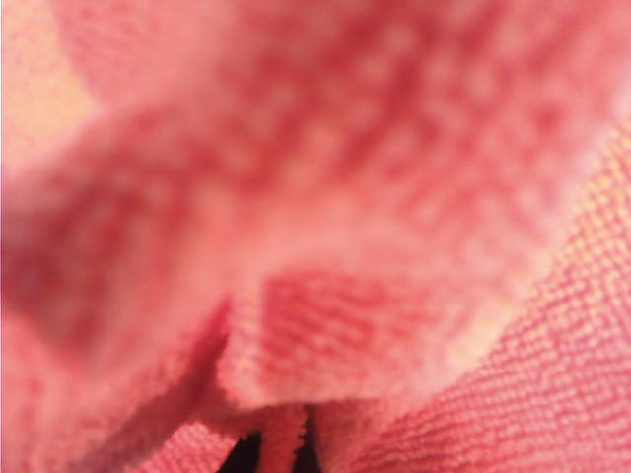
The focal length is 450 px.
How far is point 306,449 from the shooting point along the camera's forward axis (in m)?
0.083
